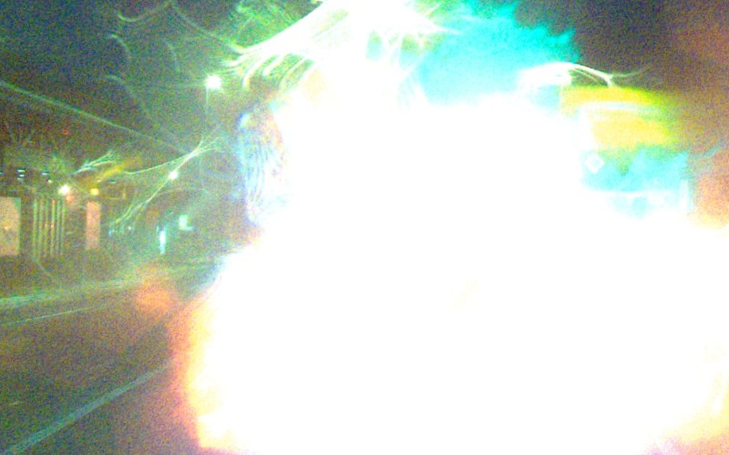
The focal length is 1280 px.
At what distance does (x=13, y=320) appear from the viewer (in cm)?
2060

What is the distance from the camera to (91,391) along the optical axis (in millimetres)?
12003

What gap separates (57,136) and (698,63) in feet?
77.2

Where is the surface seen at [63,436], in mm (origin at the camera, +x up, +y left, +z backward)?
(-1444, 2157, -9676)

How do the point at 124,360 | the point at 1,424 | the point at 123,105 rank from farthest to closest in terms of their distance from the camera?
1. the point at 123,105
2. the point at 124,360
3. the point at 1,424

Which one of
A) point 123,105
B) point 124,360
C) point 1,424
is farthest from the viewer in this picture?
point 123,105

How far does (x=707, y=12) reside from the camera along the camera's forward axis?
47.9 metres

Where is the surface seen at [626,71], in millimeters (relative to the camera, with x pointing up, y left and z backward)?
(5780, -10130, -48938)

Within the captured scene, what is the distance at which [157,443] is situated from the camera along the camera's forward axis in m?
9.32

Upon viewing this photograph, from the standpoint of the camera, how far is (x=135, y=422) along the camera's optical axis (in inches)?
400

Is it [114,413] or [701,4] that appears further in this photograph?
[701,4]

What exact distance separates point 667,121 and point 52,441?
42.2 meters

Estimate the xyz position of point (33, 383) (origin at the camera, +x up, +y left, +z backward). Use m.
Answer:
(-1.41, 3.11, -12.72)

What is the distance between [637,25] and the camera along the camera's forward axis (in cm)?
4862

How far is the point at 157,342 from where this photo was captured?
17.3 metres

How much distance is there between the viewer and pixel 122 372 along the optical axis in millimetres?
13804

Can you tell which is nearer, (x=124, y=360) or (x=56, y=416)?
(x=56, y=416)

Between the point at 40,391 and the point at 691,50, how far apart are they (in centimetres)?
3991

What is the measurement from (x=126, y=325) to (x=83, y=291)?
917cm

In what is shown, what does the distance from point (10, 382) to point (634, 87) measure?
3908 cm

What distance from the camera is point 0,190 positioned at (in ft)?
105

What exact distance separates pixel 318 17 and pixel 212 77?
8.32 m
